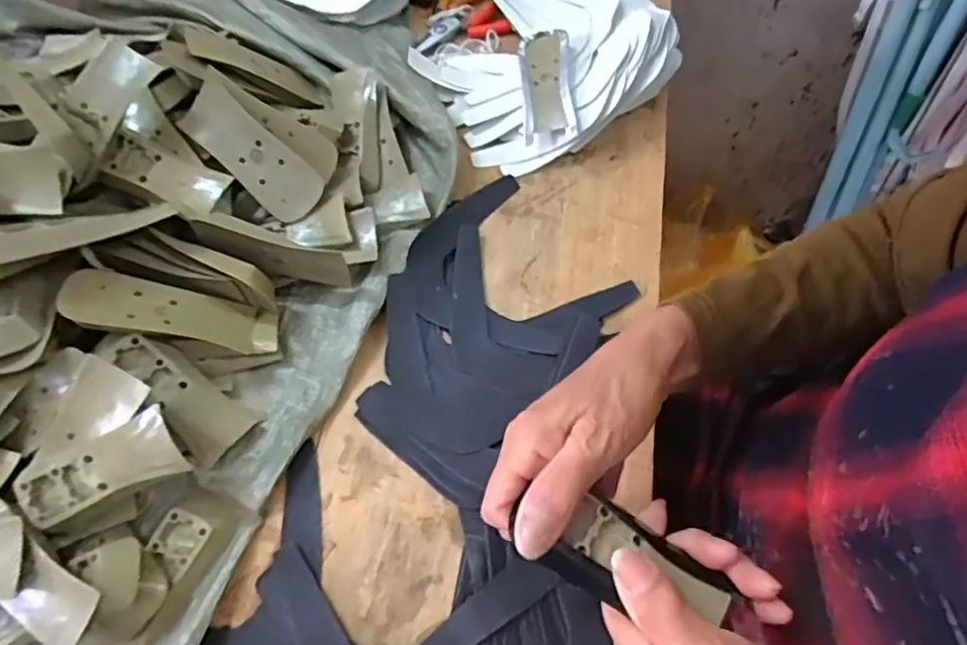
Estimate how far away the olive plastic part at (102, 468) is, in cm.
36.0
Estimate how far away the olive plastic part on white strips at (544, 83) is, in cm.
51.1
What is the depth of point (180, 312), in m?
0.393
